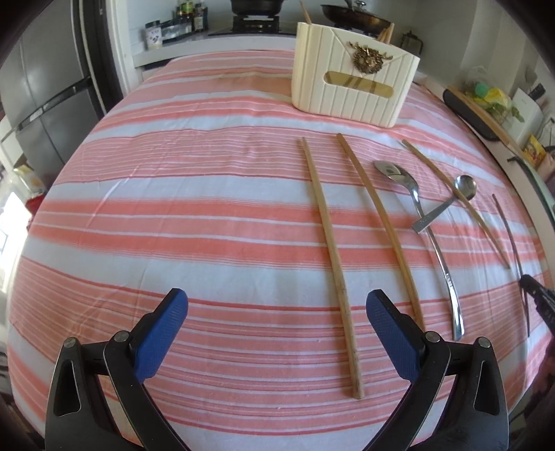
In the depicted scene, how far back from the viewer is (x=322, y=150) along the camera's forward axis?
207mm

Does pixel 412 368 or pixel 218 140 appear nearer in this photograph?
pixel 412 368

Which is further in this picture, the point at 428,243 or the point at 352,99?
the point at 352,99

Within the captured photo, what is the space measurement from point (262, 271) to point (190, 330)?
6.0cm

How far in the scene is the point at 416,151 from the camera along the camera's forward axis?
0.229 meters

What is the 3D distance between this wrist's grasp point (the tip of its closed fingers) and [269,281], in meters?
0.005

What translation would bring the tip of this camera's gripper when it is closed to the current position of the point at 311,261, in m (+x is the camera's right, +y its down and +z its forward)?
(0.024, -0.014, 0.012)

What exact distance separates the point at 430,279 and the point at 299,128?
20.5cm

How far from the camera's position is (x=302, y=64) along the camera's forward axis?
0.202m

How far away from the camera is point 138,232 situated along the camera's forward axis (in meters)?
0.143

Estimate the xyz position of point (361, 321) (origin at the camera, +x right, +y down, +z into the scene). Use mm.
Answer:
(55, 59, 121)

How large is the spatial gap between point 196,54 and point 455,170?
2.350ft

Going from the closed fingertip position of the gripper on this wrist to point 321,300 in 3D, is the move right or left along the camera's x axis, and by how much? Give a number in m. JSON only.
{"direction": "right", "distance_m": 0.029}

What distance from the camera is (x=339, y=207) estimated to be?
168 mm

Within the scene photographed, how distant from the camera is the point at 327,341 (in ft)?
0.373

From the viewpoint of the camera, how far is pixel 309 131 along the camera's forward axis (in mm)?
224

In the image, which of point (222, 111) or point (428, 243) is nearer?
point (428, 243)

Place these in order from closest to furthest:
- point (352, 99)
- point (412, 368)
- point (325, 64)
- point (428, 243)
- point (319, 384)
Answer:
point (412, 368) < point (319, 384) < point (428, 243) < point (325, 64) < point (352, 99)

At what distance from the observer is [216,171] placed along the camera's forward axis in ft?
0.593

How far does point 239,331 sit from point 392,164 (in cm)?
21.6

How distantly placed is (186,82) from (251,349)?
16.67 inches

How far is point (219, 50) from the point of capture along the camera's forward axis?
1.510 ft

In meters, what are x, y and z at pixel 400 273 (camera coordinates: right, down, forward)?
(0.093, 0.033, 0.139)

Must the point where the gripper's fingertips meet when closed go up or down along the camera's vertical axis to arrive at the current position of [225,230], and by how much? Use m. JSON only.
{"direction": "up", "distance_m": 0.034}

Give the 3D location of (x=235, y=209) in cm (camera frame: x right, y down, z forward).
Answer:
(-3.1, -1.5, 16.1)

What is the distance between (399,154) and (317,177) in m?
0.132

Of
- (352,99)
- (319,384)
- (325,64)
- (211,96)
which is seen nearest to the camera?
(319,384)
